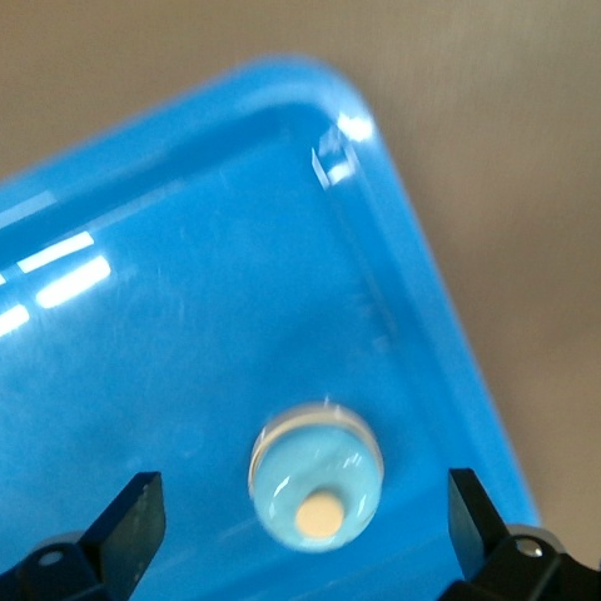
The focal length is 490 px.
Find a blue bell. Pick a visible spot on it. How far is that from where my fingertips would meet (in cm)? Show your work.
Where the fingertips would meet: at (305, 478), depth ≈ 16.4 cm
Blue bell: at (316, 481), depth ≈ 20.4 cm
Ahead = object depth − fingertip depth = 20.4 − 16.4 = 4.0 cm
Right of the fingertips ≈ 0.2 cm
Down from the fingertips ≈ 1.6 cm
Total distance = √(ahead² + right² + down²) = √(4.0² + 0.2² + 1.6²) = 4.3 cm
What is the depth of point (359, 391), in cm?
23.6
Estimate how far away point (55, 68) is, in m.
0.199
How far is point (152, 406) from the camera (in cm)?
22.8
